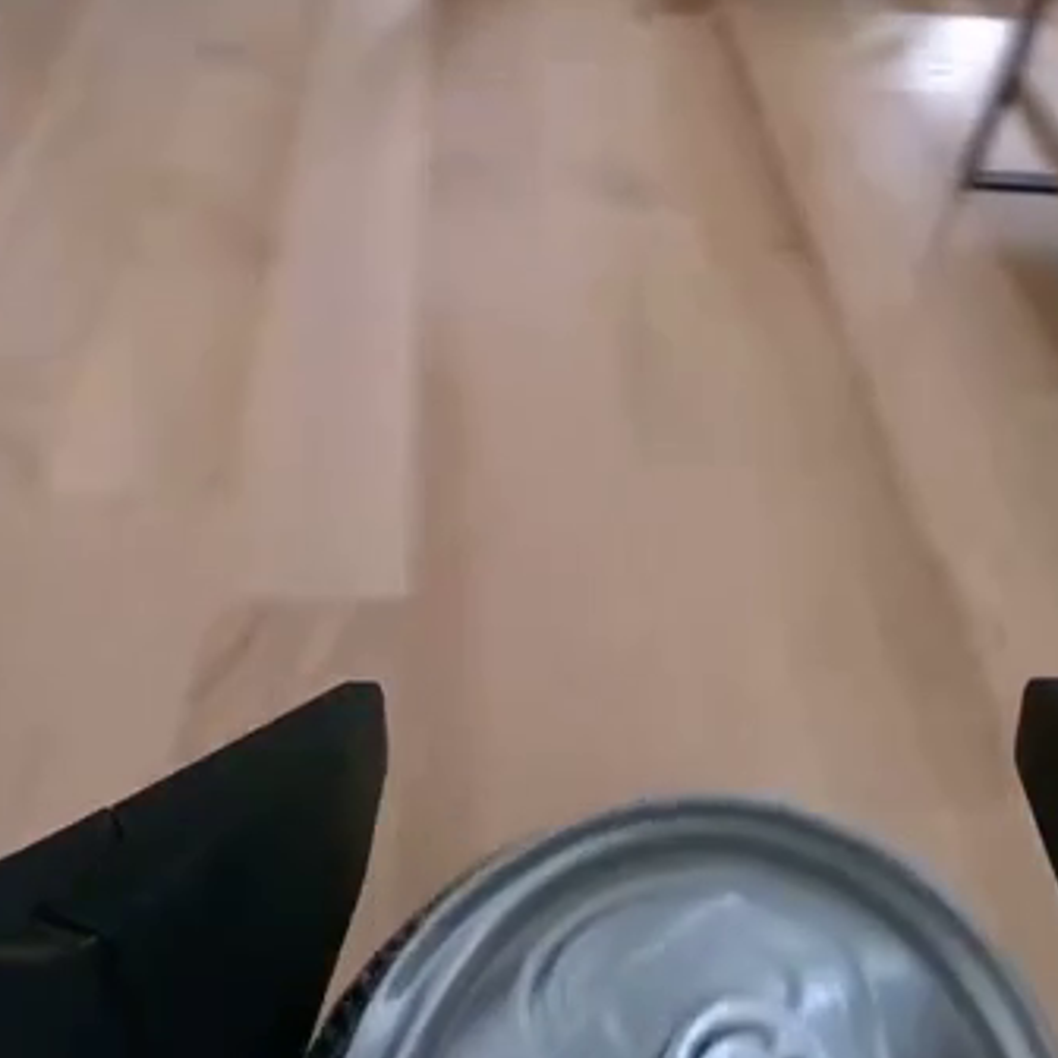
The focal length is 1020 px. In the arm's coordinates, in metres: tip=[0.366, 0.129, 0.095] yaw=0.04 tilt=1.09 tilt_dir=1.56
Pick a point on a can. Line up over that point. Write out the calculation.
Can: pixel (700, 955)
Where the gripper would land: (620, 1026)
Error right in the image: about -0.005 m, after correcting for the viewing angle (in raw pixels, the point is right of the landing spot)
Error up in the image: about -0.029 m, after correcting for the viewing angle (in raw pixels, the point is above the landing spot)
Image right, in the arm's axes = (cos(yaw), sin(yaw)) = (cos(0.04), sin(0.04)) = (0.999, 0.040)
Image up, in the arm's axes = (-sin(yaw), cos(yaw)) = (-0.040, 0.999)
Move = error right * image right + error up * image up = -0.005 * (0.999, 0.040) + (-0.029) * (-0.040, 0.999) = (-0.004, -0.029) m
Target = tip + move = (0.366, 0.129) + (-0.004, -0.029) = (0.362, 0.100) m
Distance to move = sqrt((-0.004)^2 + (-0.029)^2) = 0.029 m
Lined up before the move (within 0.02 m)? 0.029 >= 0.02, so no
